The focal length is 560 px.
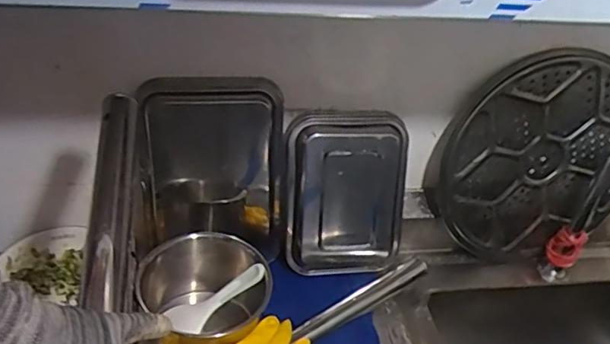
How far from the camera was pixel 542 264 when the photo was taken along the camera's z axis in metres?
1.017

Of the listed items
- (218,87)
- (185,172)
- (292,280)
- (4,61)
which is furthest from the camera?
(185,172)

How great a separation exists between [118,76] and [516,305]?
78.9 cm

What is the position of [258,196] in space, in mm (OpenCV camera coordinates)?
(-116, 62, 1393)

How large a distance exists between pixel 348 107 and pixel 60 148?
1.483 ft

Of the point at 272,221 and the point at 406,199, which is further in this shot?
the point at 272,221

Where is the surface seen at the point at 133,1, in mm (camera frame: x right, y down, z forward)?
(-138, -137, 447)

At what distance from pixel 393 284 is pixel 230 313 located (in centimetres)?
26.4

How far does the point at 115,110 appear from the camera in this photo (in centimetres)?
58.6

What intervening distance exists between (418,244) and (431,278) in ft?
0.229

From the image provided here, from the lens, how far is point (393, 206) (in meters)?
0.925

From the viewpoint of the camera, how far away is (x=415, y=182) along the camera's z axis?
38.17 inches

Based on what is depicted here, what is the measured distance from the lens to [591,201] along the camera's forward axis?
92.6 cm

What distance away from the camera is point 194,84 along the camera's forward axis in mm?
821

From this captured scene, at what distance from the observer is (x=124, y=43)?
69.5 cm

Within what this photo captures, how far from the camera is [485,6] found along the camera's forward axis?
0.491 metres

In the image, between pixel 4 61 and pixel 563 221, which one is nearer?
pixel 4 61

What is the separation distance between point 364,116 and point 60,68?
0.452m

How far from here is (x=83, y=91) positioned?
861 mm

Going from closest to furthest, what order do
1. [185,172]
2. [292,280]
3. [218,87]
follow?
1. [218,87]
2. [292,280]
3. [185,172]

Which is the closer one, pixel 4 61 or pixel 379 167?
pixel 4 61

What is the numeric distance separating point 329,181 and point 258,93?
18.1 cm

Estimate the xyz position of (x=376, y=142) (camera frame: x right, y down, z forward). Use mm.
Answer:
(112, -46, 873)
